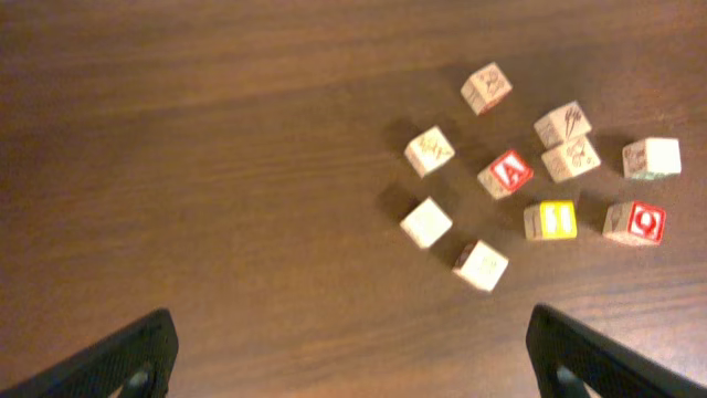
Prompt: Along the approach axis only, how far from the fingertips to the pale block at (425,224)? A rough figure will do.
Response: 195 millimeters

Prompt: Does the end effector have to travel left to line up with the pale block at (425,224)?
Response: No

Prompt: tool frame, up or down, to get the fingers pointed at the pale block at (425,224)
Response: Down

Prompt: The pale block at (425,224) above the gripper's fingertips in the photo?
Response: Yes

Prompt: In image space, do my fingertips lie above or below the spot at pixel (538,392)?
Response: Above

